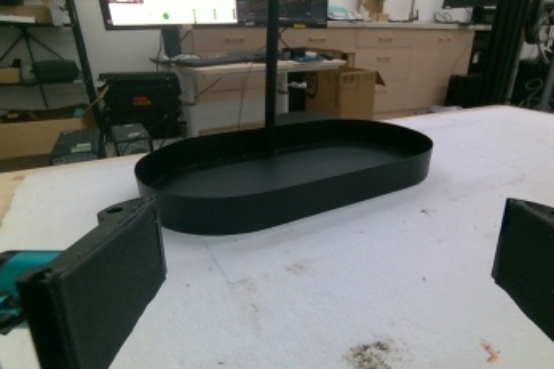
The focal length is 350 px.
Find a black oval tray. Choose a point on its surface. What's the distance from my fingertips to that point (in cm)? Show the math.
Where the fingertips would meet: at (323, 214), depth ~ 11.4 cm
Black oval tray: at (291, 171), depth ~ 36.2 cm
Forward = object depth - fingertip depth = 36.2 - 11.4 = 24.8 cm
Right of the fingertips ~ -1.2 cm
Down from the fingertips ~ -2.8 cm
Straight-line distance = sqrt(forward**2 + right**2 + down**2) = sqrt(24.8**2 + (-1.2)**2 + (-2.8)**2) = 25.0 cm
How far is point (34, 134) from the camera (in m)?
2.007
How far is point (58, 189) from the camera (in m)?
0.325
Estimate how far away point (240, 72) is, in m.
1.471
